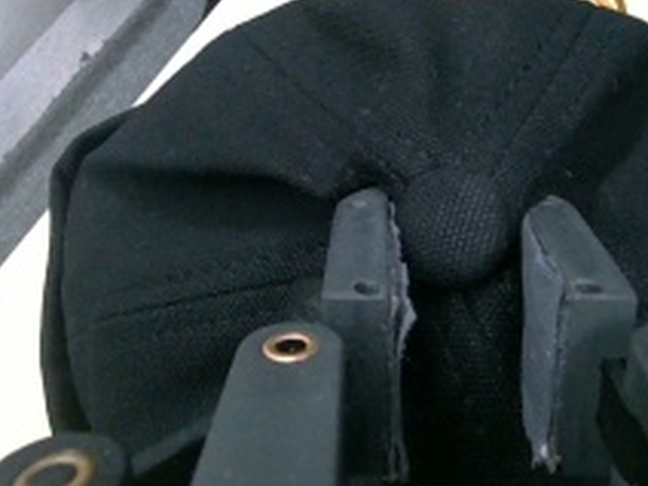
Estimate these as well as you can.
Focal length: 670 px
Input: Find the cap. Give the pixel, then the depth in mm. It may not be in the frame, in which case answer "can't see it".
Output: [239, 172], 128 mm
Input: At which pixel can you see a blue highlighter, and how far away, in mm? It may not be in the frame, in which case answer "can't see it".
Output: can't see it
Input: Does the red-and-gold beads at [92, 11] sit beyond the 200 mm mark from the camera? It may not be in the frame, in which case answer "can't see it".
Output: can't see it
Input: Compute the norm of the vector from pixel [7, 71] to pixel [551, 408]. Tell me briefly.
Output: Around 1848 mm.
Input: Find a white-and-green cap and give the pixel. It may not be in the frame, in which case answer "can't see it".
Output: can't see it
